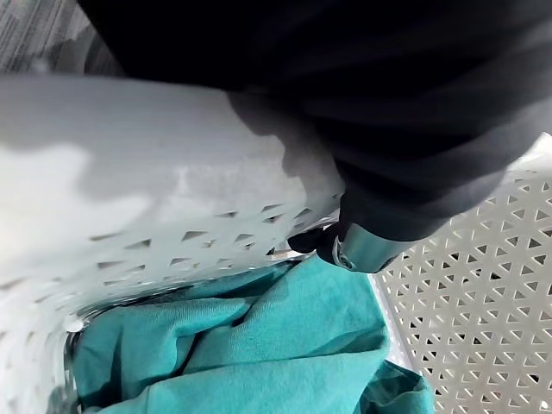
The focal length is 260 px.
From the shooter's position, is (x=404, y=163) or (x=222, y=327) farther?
(x=222, y=327)

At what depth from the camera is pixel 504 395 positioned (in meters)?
0.19

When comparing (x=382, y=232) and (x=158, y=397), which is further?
(x=158, y=397)

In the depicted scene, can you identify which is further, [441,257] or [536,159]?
[441,257]

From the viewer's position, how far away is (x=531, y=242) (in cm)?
16.5

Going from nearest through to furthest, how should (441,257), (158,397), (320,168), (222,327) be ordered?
(320,168), (158,397), (222,327), (441,257)

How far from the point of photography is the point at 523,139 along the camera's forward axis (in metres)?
0.05

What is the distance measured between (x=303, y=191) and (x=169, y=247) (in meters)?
0.04

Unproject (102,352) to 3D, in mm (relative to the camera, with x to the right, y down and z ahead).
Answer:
(-87, 66, 126)

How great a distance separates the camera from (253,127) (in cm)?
5.3

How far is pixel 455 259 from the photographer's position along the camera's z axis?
0.21 metres

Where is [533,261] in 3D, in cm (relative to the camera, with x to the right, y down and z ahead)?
(16.1, 2.9, 16.5)

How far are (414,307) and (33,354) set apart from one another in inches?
10.24

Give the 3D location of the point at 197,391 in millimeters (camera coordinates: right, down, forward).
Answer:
(-35, 72, 107)

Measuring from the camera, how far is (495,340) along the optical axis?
18.0 cm

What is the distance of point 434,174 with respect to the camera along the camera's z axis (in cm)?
5.1

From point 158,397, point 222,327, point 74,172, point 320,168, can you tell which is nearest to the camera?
point 74,172

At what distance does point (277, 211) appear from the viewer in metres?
0.07

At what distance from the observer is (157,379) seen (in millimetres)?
117

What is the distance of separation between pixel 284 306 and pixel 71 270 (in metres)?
0.10

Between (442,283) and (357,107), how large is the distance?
0.715ft

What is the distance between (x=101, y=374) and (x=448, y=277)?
0.24 meters
